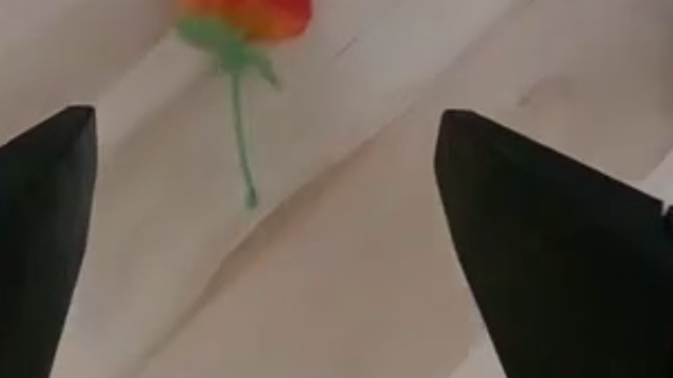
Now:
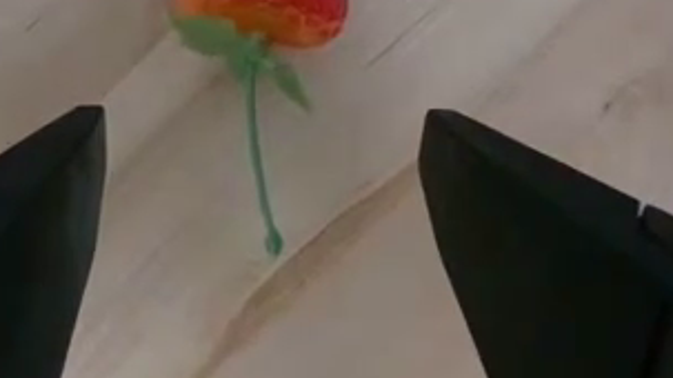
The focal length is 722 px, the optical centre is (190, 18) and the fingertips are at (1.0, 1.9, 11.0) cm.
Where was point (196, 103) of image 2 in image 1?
[189, 89]
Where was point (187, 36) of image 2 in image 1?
[184, 34]
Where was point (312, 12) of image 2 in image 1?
[287, 13]
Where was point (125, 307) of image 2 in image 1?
[124, 259]
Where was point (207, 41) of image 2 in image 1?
[201, 38]
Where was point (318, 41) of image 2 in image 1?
[292, 35]
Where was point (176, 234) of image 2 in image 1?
[169, 196]
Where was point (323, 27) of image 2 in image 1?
[296, 25]
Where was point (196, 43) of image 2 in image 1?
[192, 40]
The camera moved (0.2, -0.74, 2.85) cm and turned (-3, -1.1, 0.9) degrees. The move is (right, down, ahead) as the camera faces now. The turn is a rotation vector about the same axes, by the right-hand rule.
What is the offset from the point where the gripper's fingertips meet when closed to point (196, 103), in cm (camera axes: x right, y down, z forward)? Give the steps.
Same point in image 1: (189, 89)
Lens distortion: small
With the camera's turn undone = (189, 89) rotated by (3, 1.1, -0.9) degrees = (204, 51)
Disparity in y = 51 − 103 = -52 px
Pixels from centre = 51 − 18 = 33 px
Depth = (focal length × move down − pixels from centre × move ahead) ÷ disparity = (722 × (-0.74) − 33 × 2.85) ÷ (-52) = (-534.28 − 94.05) ÷ (-52) = -628.33 ÷ (-52) = 12.1 cm
Right of the camera = (x − centre x) × depth ÷ focal length = (196 − 190) × 12.1 ÷ 722 = 0.1 cm
Down from the camera = (y − centre y) × depth ÷ focal length = (103 − 18) × 12.1 ÷ 722 = 1.4 cm
Offset = (right, down, depth) − fingertips = (0.1, 1.4, 12.1) − (1.0, 1.9, 11.0) = (-0.9, -0.5, 1.1) cm
Would closing now pinch that exact spot? maybe
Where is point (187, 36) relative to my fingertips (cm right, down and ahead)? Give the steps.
Same point in image 1: (184, 34)
Lens distortion: small
With the camera's turn undone = (184, 34) rotated by (3, 1.1, -0.9) degrees = (198, -4)
Disparity in y = -4 − 36 = -40 px
Pixels from centre = -4 − 18 = -22 px
Depth = (focal length × move down − pixels from centre × move ahead) ÷ disparity = (722 × (-0.74) − (-22) × 2.85) ÷ (-40) = (-534.28 − (-62.7)) ÷ (-40) = -471.58 ÷ (-40) = 11.8 cm
Right of the camera = (x − centre x) × depth ÷ focal length = (187 − 190) × 11.8 ÷ 722 = 0.0 cm
Down from the camera = (y − centre y) × depth ÷ focal length = (36 − 18) × 11.8 ÷ 722 = 0.3 cm
Offset = (right, down, depth) − fingertips = (0.0, 0.3, 11.8) − (1.0, 1.9, 11.0) = (-1.0, -1.6, 0.8) cm
Would closing now pinch that exact spot? maybe
